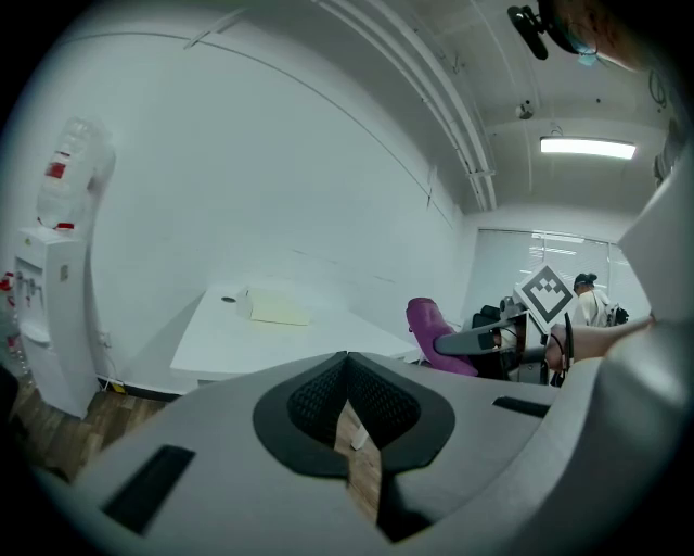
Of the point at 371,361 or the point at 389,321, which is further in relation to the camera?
the point at 389,321

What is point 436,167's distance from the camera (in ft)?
5.988

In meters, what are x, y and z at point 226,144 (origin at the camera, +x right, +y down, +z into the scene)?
(-0.629, -0.676, 0.590)

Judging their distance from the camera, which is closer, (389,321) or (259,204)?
(259,204)

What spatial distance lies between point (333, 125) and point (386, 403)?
1.428 metres

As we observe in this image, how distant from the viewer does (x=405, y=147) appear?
4.656 feet

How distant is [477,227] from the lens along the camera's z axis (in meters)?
2.527

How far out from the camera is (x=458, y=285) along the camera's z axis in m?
2.603

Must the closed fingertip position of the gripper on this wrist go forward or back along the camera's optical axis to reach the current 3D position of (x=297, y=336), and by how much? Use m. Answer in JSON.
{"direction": "forward", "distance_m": 0.454}

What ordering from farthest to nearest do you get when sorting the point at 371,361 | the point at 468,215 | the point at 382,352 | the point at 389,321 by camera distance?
the point at 468,215 > the point at 389,321 > the point at 382,352 > the point at 371,361

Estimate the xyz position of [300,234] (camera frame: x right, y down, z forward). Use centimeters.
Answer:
(-28.2, -25.1, 94.0)

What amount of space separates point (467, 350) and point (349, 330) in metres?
0.668

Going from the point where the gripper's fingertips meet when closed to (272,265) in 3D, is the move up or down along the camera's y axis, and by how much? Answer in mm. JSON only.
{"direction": "up", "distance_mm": 112}

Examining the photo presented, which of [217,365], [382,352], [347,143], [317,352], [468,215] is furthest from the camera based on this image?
[468,215]

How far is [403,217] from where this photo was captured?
4.995 feet

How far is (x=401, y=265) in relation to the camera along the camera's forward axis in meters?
1.597

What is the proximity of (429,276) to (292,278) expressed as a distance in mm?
1774

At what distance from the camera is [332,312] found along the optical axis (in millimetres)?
1042

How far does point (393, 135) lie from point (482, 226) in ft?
7.895

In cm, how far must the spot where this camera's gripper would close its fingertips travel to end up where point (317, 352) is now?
44.4

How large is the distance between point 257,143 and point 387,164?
1.083 metres

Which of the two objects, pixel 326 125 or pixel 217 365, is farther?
pixel 326 125

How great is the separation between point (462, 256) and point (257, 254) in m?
3.162

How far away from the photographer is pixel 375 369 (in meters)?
0.083

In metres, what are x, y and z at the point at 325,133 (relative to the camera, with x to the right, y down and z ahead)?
(-0.153, -0.976, 0.904)

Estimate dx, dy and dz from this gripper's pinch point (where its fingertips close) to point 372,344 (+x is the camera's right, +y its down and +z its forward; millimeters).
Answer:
(100, 253, 583)

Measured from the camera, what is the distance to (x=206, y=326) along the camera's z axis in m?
0.391
